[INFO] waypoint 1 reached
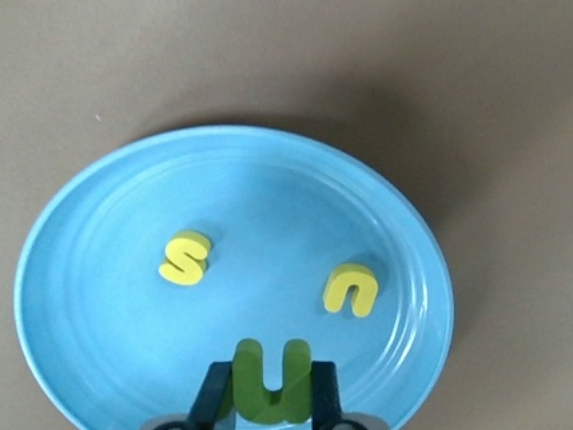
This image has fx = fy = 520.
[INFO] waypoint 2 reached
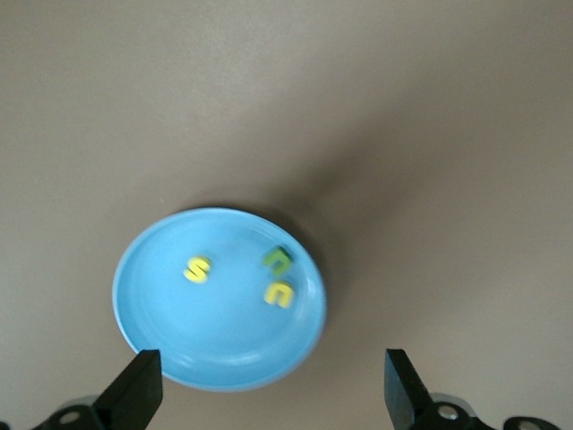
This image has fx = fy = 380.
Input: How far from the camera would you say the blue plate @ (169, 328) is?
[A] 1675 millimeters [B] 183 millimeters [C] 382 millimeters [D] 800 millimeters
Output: [C]
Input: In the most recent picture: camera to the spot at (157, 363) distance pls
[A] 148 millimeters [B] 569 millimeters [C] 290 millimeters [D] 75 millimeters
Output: [A]
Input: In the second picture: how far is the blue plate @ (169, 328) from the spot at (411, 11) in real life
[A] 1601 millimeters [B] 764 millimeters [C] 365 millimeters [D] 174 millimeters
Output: [C]
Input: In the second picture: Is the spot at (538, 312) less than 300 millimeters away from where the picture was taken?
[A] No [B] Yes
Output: [A]
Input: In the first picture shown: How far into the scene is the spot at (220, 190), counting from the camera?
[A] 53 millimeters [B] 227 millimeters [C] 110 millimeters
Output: [B]
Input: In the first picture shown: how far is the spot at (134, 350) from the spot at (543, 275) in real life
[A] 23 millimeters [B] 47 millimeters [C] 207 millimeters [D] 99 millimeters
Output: [C]
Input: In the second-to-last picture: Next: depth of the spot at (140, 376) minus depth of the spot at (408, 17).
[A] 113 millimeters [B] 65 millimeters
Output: [B]
